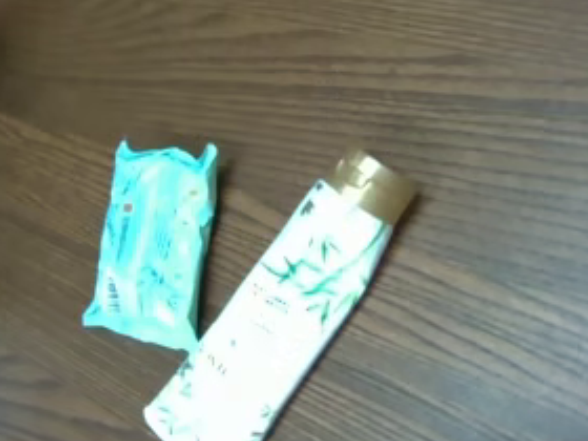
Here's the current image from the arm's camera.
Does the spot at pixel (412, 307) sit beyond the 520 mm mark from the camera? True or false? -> False.
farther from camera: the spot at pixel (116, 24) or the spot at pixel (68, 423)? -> The spot at pixel (116, 24).
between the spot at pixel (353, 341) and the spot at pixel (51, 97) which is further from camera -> The spot at pixel (51, 97).
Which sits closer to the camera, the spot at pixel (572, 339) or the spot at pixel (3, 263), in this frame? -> The spot at pixel (572, 339).
